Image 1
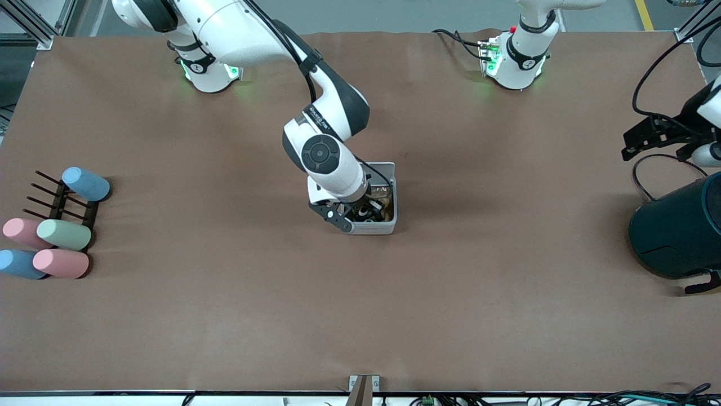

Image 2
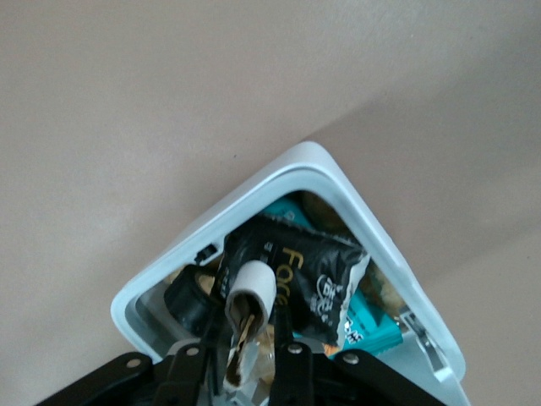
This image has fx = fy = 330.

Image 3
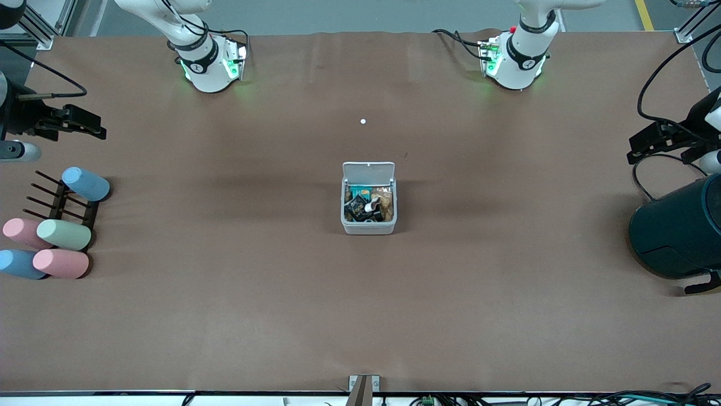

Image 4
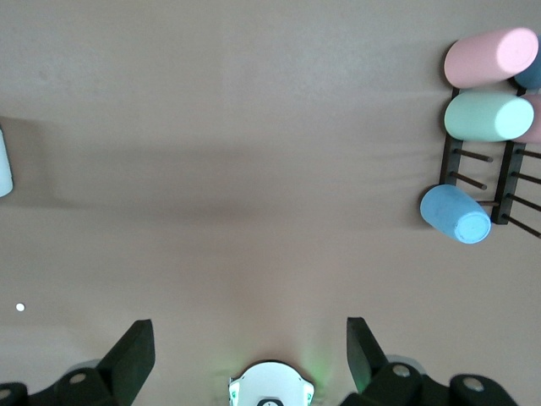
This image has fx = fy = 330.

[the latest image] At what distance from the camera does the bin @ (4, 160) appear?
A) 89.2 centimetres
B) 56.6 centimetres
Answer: B
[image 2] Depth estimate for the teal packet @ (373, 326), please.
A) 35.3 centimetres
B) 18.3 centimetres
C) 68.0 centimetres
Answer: B
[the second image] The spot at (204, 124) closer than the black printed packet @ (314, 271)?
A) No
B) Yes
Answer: A
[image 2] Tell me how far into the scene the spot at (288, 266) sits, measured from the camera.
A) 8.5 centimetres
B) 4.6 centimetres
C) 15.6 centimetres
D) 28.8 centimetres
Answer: C
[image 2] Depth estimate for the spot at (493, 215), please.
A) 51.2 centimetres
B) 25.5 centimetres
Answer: B
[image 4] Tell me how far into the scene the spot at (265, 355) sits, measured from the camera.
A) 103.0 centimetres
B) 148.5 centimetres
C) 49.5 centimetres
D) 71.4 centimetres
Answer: D
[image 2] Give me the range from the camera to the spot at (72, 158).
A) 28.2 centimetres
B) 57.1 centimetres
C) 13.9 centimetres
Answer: A
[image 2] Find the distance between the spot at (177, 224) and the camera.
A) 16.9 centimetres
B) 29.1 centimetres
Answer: B
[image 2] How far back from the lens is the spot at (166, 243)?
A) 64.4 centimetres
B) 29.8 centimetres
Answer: B
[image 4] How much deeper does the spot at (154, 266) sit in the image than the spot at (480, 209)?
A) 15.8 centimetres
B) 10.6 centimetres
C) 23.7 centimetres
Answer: A
